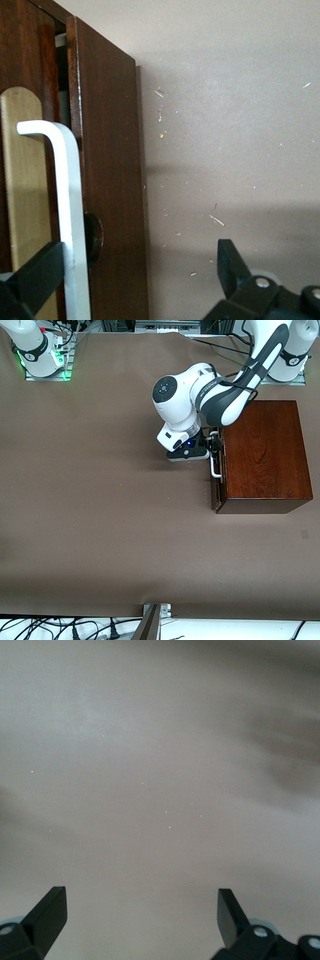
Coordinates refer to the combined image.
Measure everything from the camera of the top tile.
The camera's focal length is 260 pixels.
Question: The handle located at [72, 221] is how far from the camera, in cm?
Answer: 14.3

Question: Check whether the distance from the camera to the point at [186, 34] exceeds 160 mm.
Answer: Yes.

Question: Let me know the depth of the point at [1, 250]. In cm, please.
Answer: 13.3

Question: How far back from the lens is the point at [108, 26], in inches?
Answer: 11.6

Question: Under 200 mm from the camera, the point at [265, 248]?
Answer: No.

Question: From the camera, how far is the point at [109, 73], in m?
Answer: 0.223

